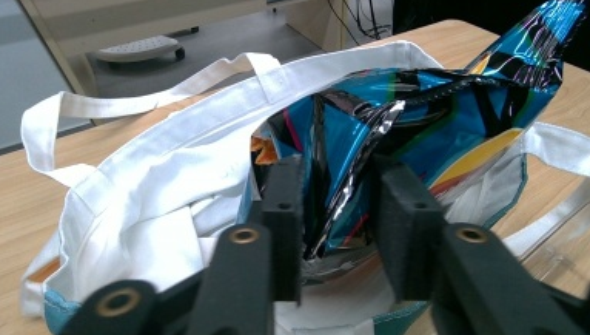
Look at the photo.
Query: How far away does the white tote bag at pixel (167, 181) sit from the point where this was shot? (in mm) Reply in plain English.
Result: The depth is 275 mm.
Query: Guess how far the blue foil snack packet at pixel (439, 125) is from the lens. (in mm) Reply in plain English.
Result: 97 mm from the camera.
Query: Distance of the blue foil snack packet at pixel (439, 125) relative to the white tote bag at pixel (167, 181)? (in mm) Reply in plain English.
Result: About 232 mm apart.
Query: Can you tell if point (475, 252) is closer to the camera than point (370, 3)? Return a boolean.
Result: True
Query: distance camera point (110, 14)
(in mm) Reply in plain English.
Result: Roughly 1132 mm.
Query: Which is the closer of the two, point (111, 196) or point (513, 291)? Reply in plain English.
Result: The nearer one is point (513, 291).
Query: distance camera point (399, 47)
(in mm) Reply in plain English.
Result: Approximately 273 mm.
